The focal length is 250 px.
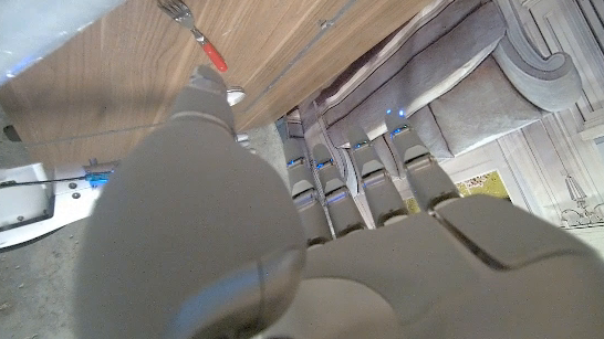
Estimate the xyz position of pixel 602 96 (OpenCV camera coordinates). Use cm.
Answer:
(55.1, -12.3, 41.5)

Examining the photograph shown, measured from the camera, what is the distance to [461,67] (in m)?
0.550

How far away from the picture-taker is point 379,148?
0.799 meters

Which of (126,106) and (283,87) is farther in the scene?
(283,87)

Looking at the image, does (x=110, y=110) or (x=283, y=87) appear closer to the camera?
(x=110, y=110)

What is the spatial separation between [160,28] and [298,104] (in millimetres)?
682

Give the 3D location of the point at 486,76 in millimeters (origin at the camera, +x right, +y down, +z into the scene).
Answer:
(417, -193, 527)

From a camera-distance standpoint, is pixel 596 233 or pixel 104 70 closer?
pixel 104 70

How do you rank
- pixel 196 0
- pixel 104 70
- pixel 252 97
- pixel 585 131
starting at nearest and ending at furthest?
pixel 196 0 < pixel 104 70 < pixel 585 131 < pixel 252 97

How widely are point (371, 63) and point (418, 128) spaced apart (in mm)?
237

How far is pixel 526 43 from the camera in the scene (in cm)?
47.2

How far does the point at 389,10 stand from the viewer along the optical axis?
0.525 metres

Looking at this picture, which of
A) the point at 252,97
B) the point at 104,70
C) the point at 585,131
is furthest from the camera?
the point at 252,97

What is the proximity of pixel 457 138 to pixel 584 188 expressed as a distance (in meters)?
0.247

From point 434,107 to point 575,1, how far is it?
287 mm

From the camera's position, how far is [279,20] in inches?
16.30

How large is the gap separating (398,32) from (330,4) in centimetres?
31.7

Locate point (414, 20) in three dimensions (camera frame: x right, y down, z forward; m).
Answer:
(0.289, -0.352, 0.610)

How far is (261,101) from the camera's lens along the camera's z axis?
30.38 inches

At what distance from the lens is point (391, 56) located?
683mm

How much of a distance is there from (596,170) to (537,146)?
99 millimetres

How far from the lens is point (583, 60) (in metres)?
0.423

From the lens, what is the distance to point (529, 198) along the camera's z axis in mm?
528
